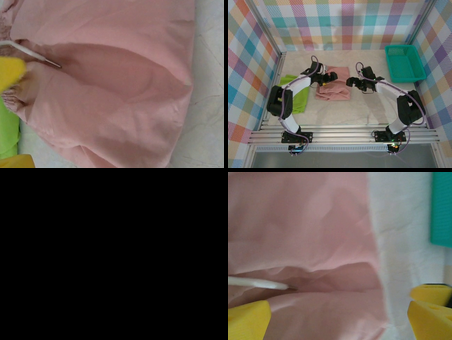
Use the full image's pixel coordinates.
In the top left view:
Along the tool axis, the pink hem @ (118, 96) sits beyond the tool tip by 7 cm.
